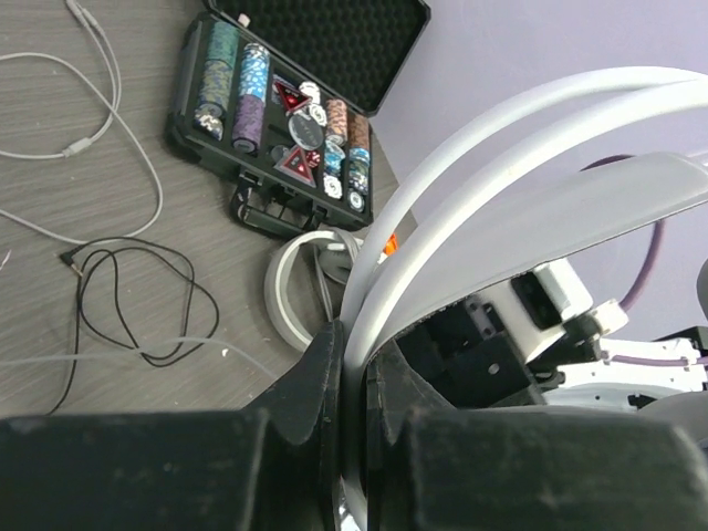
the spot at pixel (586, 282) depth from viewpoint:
841 millimeters
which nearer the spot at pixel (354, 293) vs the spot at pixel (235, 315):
The spot at pixel (354, 293)
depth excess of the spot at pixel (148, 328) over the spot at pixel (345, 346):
408 millimeters
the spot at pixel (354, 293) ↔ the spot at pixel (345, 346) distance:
14 millimeters
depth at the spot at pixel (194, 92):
585 millimeters
